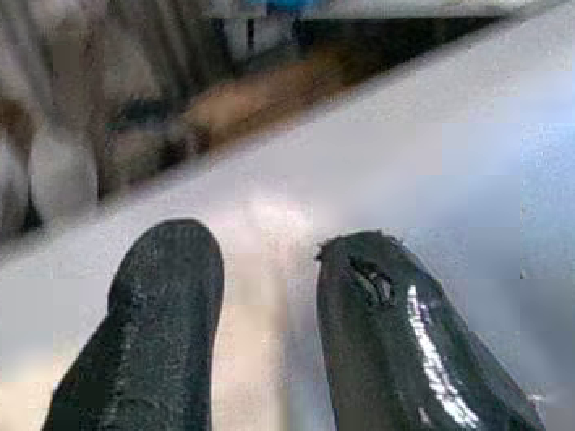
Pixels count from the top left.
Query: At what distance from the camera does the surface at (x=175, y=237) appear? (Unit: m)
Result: 0.090 meters
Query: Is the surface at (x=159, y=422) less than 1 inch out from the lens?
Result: no
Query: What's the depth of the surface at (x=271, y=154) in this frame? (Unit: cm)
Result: 88.4 centimeters
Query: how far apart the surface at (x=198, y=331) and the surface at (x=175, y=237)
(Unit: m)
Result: 0.021 meters
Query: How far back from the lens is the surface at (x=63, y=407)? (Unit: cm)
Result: 6.4 centimeters
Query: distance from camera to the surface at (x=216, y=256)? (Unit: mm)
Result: 90 millimeters
